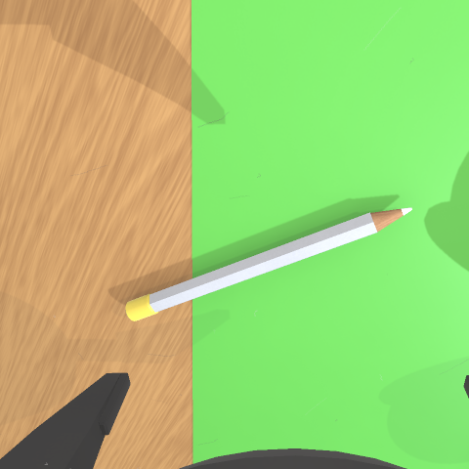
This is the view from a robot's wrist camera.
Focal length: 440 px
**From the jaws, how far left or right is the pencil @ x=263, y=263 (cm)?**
left 1.4 centimeters

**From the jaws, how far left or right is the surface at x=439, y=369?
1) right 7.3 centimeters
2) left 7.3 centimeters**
1

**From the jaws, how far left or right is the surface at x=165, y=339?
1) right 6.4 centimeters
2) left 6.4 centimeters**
2

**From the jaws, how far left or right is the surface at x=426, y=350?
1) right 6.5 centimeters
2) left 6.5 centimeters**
1

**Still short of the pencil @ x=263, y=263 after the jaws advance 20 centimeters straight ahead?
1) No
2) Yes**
1

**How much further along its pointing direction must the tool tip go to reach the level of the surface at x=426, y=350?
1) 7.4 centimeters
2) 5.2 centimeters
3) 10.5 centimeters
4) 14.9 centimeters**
1

